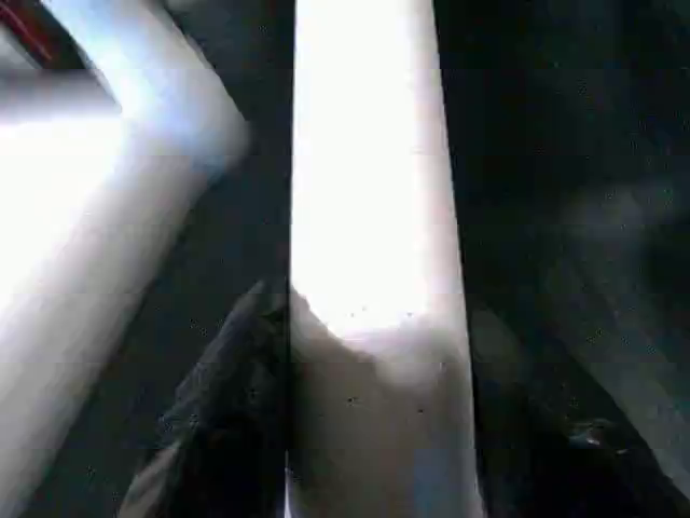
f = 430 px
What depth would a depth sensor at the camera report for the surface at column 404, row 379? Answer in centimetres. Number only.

8.4

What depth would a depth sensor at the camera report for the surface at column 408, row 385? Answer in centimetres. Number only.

8.4

